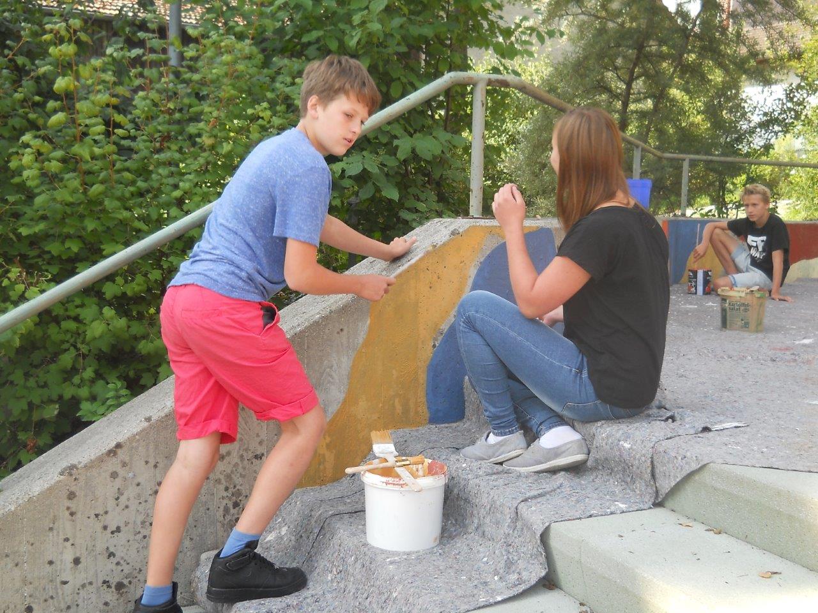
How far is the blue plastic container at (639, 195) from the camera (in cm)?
385.7
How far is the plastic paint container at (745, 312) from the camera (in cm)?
437.9
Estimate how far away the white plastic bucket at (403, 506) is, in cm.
235.2
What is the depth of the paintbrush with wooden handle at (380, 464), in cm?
241.2
